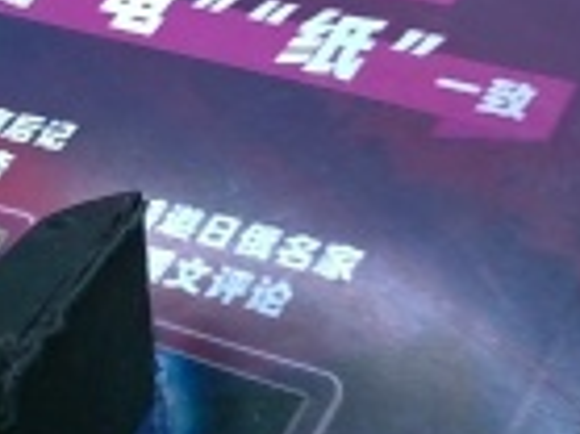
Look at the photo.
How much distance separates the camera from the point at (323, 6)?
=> 0.131 m, roughly.
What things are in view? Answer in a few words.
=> Printed purple surface, Chinese text, black gripper finger
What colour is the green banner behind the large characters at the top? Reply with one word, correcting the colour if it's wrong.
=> Magenta
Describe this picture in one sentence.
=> A blurry close-up shows a dark purple printed surface with white Chinese text and a bright banner, with a black, pointed gripper finger reaching in from the lower left.
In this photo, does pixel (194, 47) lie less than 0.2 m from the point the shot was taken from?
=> yes
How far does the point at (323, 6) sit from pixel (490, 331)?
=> About 0.055 m.
